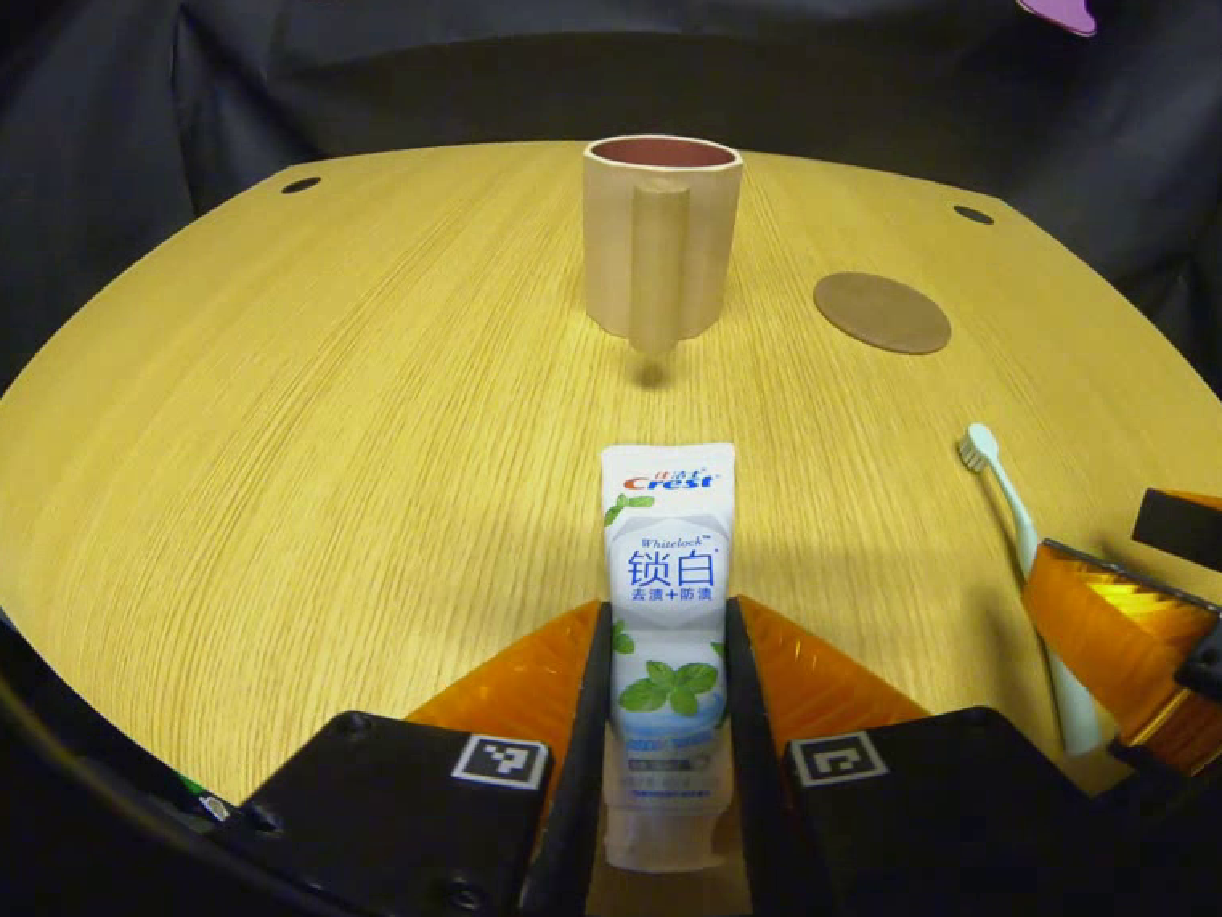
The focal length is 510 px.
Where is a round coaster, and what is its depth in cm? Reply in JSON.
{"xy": [866, 305], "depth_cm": 29.7}
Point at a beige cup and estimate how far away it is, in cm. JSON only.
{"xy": [623, 177], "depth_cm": 19.4}
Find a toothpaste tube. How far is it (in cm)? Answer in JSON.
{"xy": [667, 485], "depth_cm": 14.0}
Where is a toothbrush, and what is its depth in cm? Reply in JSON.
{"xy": [980, 445], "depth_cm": 20.4}
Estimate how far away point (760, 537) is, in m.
0.180
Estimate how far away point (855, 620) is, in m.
0.156
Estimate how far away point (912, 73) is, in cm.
46.5
